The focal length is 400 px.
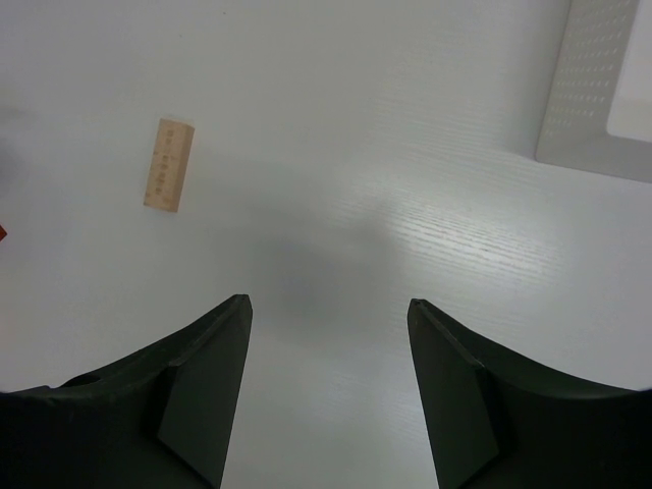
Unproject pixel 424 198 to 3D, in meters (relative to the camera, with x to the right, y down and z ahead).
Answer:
(0.073, -0.041, 0.322)

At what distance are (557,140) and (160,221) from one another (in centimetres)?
31.7

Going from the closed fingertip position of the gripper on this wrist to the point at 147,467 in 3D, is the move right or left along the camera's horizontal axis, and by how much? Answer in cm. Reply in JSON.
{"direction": "left", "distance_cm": 3.0}

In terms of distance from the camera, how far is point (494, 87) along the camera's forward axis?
1.018 feet

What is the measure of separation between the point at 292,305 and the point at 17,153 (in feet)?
0.932

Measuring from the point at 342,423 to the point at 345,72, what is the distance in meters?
0.292

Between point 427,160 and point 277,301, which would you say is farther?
point 277,301

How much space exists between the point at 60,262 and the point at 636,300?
1.598ft

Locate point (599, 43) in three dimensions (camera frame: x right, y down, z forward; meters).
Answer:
(0.161, -0.125, 0.240)

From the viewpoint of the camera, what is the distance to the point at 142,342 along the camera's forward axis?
14.02 inches

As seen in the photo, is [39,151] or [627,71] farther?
[39,151]

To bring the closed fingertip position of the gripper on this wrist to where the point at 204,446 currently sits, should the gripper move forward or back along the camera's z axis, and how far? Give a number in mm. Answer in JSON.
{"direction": "back", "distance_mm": 50}

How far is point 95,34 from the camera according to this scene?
0.342 meters

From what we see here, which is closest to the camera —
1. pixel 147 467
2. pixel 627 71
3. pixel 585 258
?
pixel 147 467

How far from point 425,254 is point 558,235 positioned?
0.104m

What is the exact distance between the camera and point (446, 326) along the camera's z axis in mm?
110

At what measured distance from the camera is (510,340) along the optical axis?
32.1 cm

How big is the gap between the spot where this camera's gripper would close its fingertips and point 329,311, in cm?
19.0

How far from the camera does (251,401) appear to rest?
0.349 metres

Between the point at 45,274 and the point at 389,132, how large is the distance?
0.332 metres

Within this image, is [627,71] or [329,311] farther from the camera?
[329,311]

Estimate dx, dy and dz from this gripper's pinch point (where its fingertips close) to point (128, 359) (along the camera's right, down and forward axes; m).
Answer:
(-0.042, 0.003, -0.061)

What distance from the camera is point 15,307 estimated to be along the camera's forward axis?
1.206 feet

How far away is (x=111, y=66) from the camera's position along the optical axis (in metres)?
0.342

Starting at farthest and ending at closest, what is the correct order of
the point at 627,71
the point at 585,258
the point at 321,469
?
the point at 321,469 → the point at 585,258 → the point at 627,71

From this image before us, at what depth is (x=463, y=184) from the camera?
318 millimetres

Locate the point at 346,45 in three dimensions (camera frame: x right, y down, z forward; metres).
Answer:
(0.011, -0.164, 0.320)
